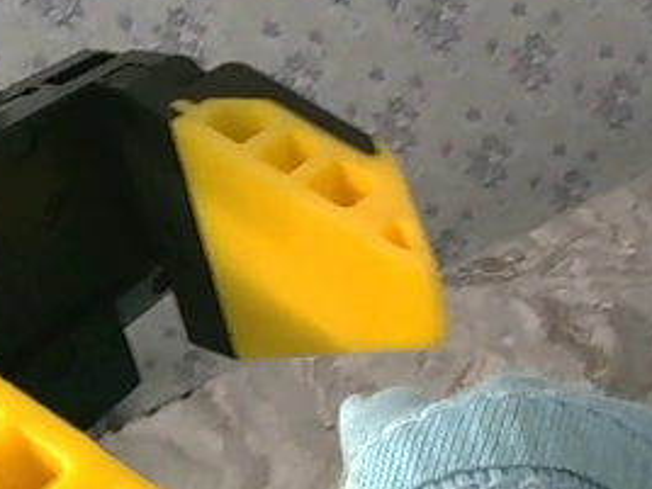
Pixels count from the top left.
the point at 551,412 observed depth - 8 cm.
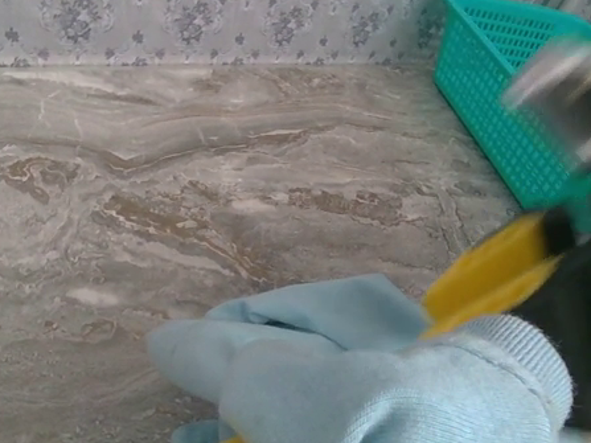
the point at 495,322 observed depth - 8 cm.
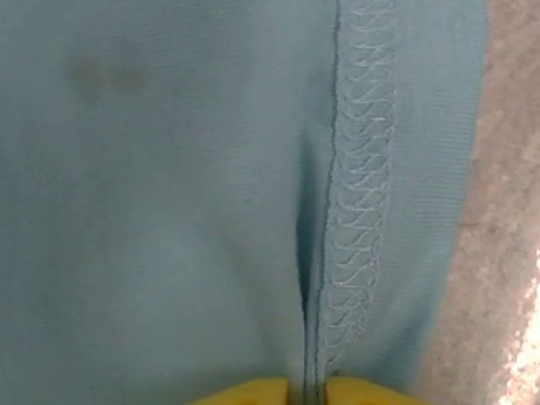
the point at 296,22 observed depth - 9 cm.
